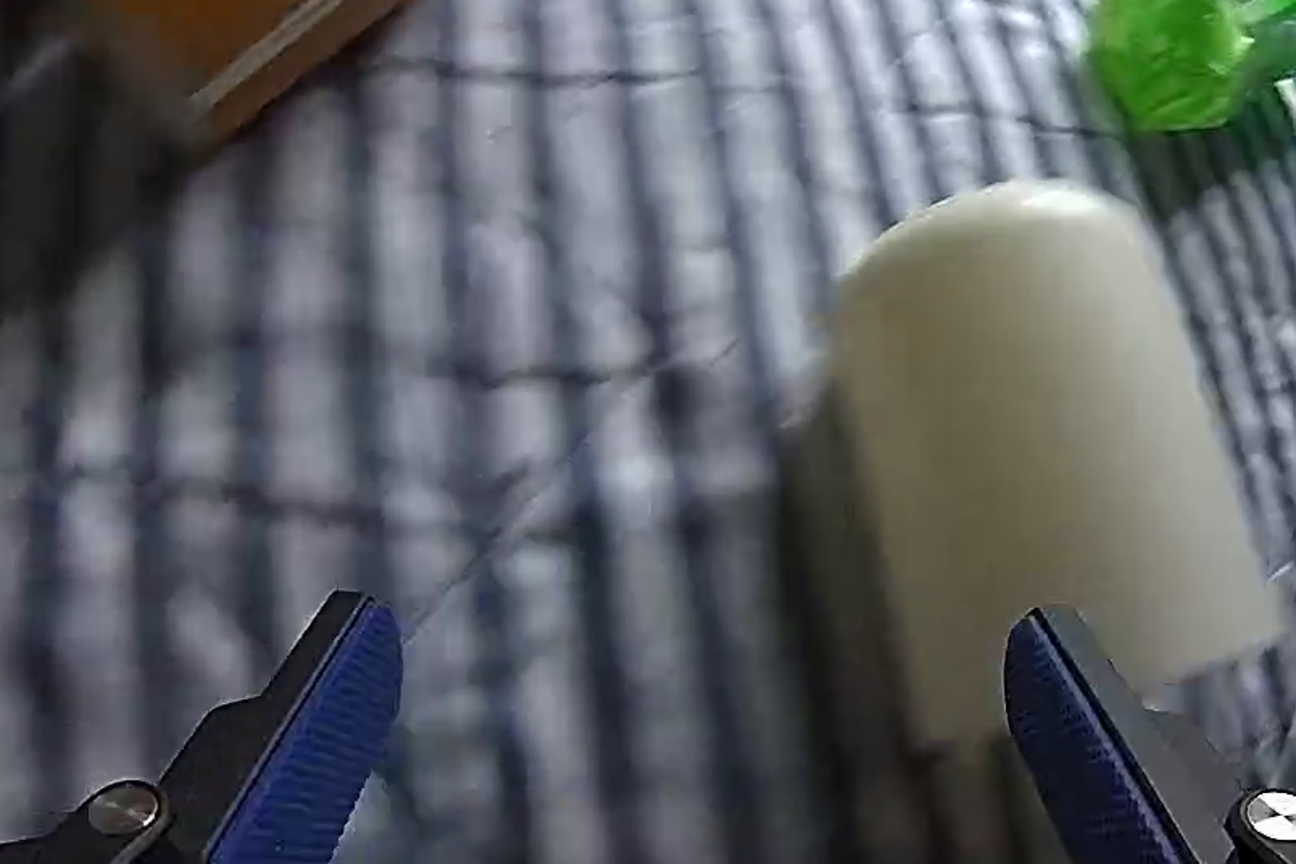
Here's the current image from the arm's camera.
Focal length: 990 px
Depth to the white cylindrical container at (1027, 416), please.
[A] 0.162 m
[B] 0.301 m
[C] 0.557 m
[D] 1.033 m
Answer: [A]
